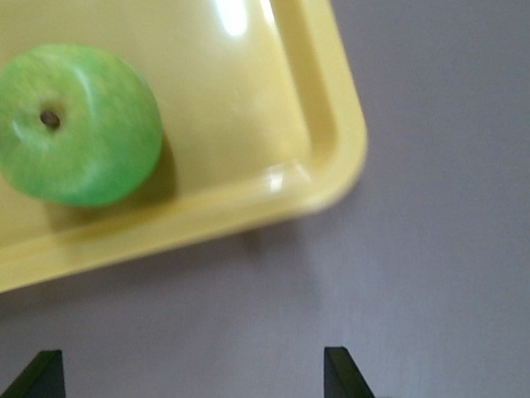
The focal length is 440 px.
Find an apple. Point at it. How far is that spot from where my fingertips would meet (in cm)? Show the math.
Where the fingertips would meet: pixel (194, 356), depth: about 16.4 cm
Apple: pixel (74, 124), depth: about 18.6 cm
Forward = object depth - fingertip depth = 18.6 - 16.4 = 2.2 cm
Right of the fingertips: about -5.2 cm
Down from the fingertips: about -9.0 cm
Total distance = sqrt(forward^2 + right^2 + down^2) = sqrt(2.2^2 + (-5.2)^2 + (-9.0)^2) = 10.6 cm
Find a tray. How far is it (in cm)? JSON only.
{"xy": [233, 55], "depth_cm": 25.4}
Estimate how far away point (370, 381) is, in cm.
24.2
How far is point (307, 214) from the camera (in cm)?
24.9
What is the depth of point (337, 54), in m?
0.22
